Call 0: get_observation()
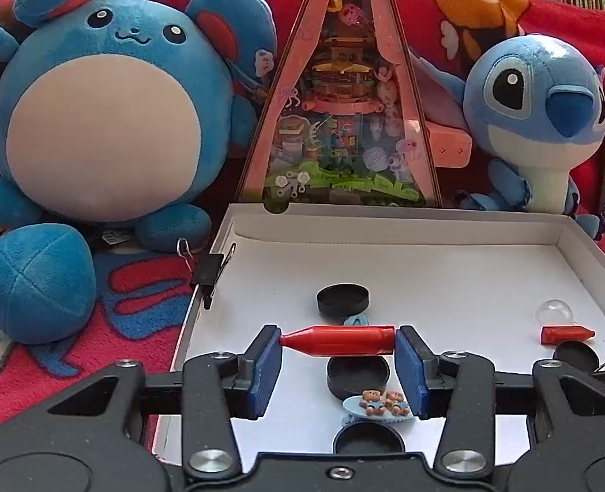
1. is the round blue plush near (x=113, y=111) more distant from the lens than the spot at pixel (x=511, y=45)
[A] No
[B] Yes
[A] No
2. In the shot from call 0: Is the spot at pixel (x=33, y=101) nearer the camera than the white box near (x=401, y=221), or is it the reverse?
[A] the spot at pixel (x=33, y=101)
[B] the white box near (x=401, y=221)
[A] the spot at pixel (x=33, y=101)
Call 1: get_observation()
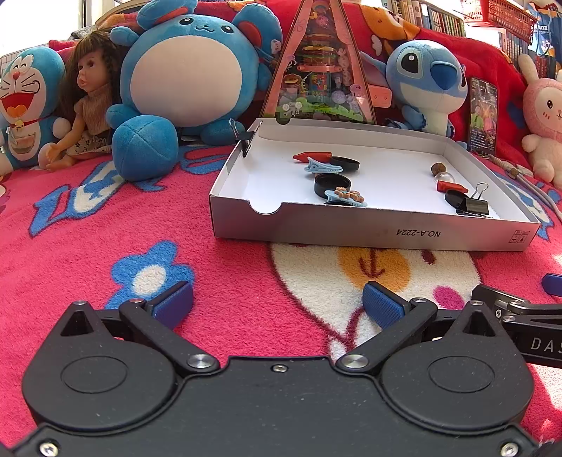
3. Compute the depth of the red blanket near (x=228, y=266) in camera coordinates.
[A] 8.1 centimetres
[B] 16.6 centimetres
[B] 16.6 centimetres
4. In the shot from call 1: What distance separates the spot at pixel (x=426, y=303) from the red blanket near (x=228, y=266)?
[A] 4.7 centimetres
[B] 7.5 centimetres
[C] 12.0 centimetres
[C] 12.0 centimetres
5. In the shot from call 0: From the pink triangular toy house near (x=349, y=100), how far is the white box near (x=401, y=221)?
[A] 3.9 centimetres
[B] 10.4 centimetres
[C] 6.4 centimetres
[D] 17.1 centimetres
[B] 10.4 centimetres
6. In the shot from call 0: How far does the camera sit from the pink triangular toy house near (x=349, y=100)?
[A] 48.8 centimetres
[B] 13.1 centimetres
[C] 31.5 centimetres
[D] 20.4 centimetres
[C] 31.5 centimetres
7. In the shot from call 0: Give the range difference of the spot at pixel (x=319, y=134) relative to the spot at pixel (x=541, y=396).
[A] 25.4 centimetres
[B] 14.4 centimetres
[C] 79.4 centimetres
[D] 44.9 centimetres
[A] 25.4 centimetres
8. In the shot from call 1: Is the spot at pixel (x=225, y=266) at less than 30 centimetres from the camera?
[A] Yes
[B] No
[A] Yes
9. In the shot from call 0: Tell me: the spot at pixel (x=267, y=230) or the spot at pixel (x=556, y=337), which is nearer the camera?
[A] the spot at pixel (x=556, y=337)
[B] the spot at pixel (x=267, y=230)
[A] the spot at pixel (x=556, y=337)
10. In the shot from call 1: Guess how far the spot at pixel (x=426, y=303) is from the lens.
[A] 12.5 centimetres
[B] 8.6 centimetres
[B] 8.6 centimetres
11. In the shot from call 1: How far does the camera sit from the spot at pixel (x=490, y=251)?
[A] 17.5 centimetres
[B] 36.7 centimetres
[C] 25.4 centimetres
[A] 17.5 centimetres
